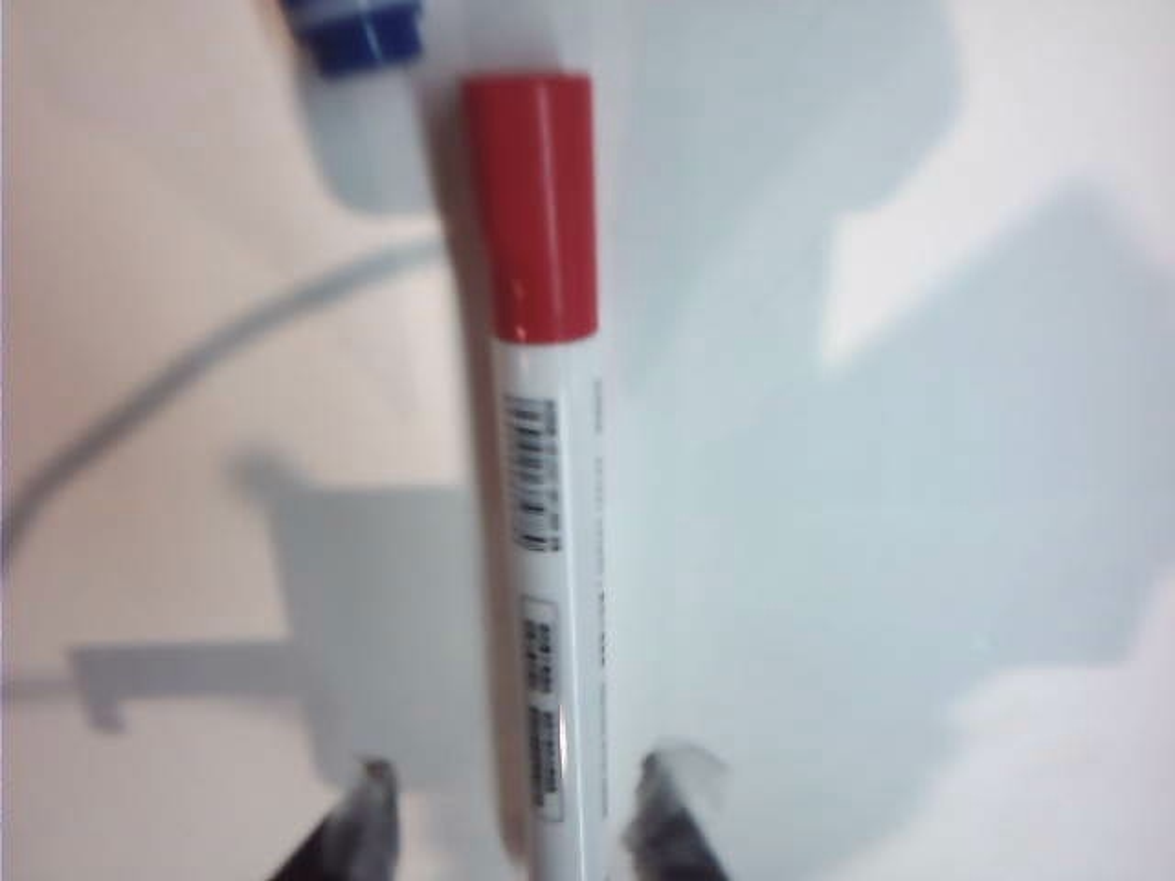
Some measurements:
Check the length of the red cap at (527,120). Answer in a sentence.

Judging from the image, the red cap at (527,120) is about 3.1 centimeters long.

